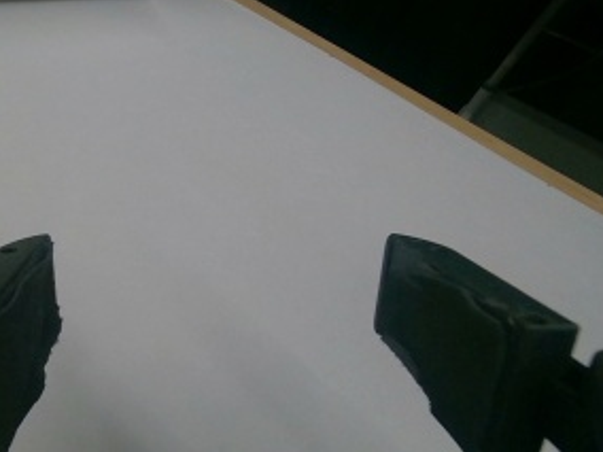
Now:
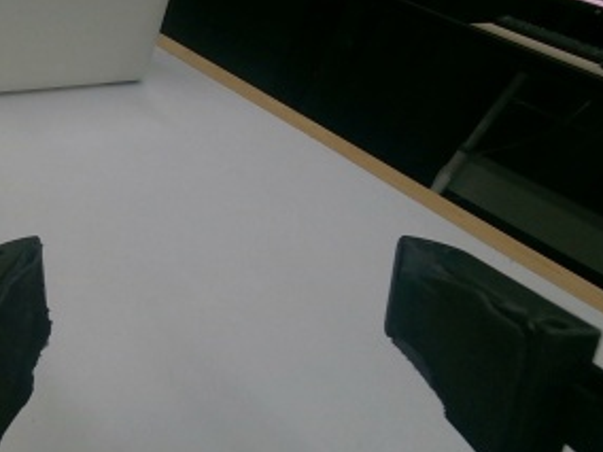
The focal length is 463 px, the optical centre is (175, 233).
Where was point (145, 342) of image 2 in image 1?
[151, 260]
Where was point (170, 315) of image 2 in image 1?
[179, 233]
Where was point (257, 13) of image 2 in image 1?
out of view
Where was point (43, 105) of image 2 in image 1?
[36, 15]
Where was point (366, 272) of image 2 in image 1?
[393, 194]
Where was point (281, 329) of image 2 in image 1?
[301, 250]
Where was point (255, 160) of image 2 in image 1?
[271, 77]
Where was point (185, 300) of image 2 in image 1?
[195, 218]
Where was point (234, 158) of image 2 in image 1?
[248, 74]
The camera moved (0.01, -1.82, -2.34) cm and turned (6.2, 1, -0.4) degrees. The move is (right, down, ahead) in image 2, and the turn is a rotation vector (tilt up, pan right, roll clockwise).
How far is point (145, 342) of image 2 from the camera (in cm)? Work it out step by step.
In image 1: (151, 260)
Lens distortion: small
Corrected for the turn = (151, 260) rotated by (-6.2, -1, 0.4) degrees = (142, 311)
Disparity in y = 311 - 342 = -31 px
Pixels from centre = 311 - 233 = 78 px
Depth = (focal length · move down - pixels from centre · move ahead) / disparity = (463 · (-1.82) - 78 · (-2.34)) / (-31) = (-842.66 - (-182.52)) / (-31) = -660.14 / (-31) = 21.3 cm
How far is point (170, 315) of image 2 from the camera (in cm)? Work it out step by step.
In image 1: (179, 233)
Lens distortion: small
Corrected for the turn = (179, 233) rotated by (-6.2, -1, 0.4) degrees = (171, 283)
Disparity in y = 283 - 315 = -32 px
Pixels from centre = 283 - 233 = 50 px
Depth = (focal length · move down - pixels from centre · move ahead) / disparity = (463 · (-1.82) - 50 · (-2.34)) / (-32) = (-842.66 - (-117)) / (-32) = -725.66 / (-32) = 22.7 cm
